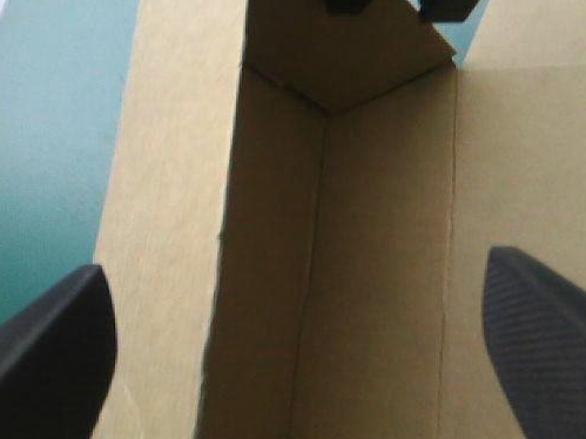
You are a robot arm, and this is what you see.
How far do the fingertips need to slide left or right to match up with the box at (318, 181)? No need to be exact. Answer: right 2 centimeters
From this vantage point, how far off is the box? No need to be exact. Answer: 44 centimeters
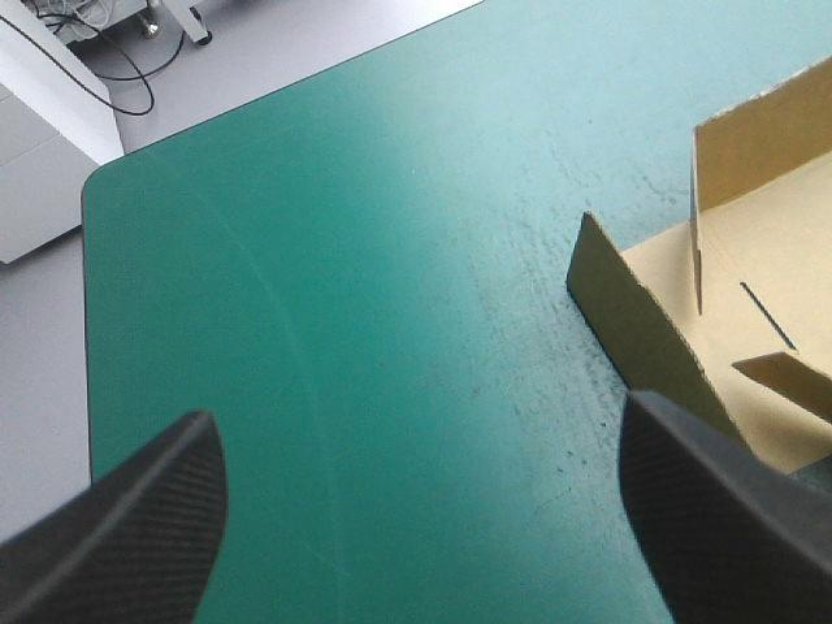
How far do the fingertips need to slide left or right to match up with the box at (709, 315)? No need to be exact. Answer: right 21 centimeters
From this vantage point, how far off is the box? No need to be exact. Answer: 45 centimeters
